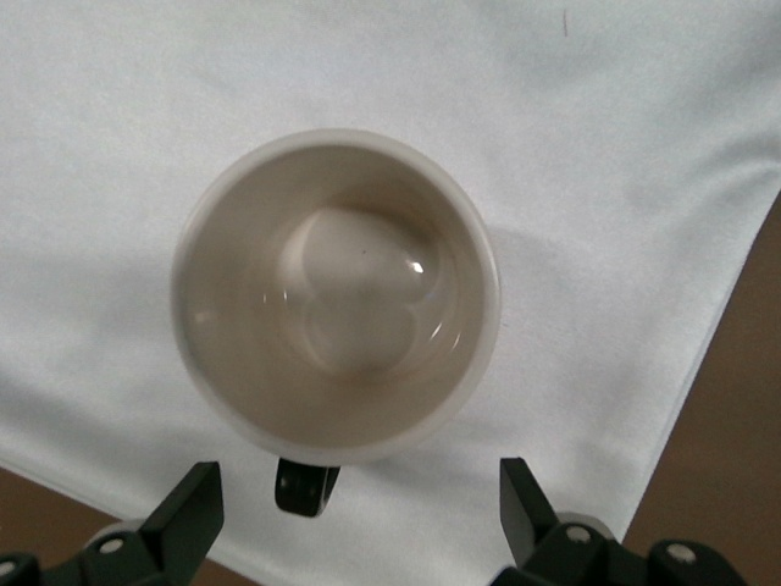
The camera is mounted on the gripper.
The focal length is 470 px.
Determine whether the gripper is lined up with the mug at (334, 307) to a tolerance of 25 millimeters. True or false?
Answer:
false
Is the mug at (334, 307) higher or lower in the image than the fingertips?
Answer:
The mug at (334, 307) is higher in the image.
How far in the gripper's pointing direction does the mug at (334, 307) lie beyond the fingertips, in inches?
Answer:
Depth-wise, along the approach, the mug at (334, 307) lies in front of the fingers by 2.3 inches.
